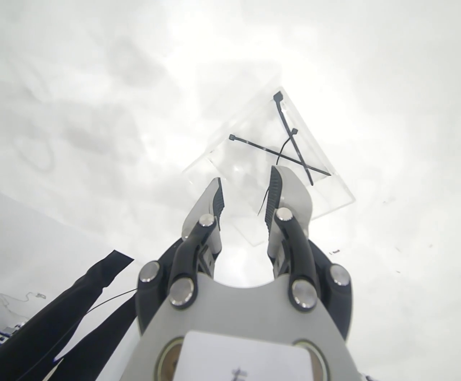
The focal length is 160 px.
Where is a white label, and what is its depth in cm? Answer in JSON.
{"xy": [209, 356], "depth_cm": 4.6}
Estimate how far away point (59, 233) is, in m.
1.435
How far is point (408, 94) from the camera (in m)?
0.113
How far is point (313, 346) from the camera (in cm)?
4.9
